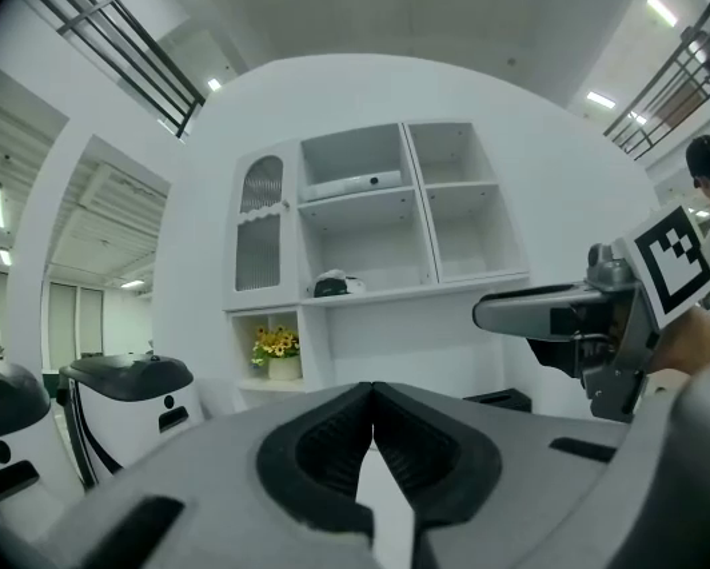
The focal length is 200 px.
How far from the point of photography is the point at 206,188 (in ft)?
3.617

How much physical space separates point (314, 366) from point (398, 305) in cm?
38.7

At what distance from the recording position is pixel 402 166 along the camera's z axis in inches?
27.88

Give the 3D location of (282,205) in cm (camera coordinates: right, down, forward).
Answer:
(-24.7, -26.6, 63.8)

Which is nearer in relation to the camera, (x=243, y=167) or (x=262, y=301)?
(x=262, y=301)

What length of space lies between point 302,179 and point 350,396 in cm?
77.5

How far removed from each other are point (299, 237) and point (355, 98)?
1040mm

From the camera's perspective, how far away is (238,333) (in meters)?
0.647

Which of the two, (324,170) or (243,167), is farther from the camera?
(324,170)

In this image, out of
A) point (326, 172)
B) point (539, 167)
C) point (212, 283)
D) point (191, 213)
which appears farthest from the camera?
point (191, 213)

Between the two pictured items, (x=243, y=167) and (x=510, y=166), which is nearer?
(x=510, y=166)

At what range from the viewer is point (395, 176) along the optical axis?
0.592m

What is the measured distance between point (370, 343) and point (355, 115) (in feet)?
3.882

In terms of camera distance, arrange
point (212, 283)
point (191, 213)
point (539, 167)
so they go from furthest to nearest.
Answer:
point (191, 213), point (212, 283), point (539, 167)

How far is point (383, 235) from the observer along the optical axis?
82.4 centimetres

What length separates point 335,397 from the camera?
8.9 cm

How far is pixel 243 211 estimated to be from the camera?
2.227 feet

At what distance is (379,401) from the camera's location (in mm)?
95

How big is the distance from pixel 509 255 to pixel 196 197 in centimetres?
173.7

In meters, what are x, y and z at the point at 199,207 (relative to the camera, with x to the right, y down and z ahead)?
(-1.003, -0.488, 1.086)

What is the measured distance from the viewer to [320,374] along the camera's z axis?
0.651 metres

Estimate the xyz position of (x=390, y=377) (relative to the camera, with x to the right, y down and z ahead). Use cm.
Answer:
(13.6, 36.6, 74.2)

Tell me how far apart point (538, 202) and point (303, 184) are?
87.0 cm
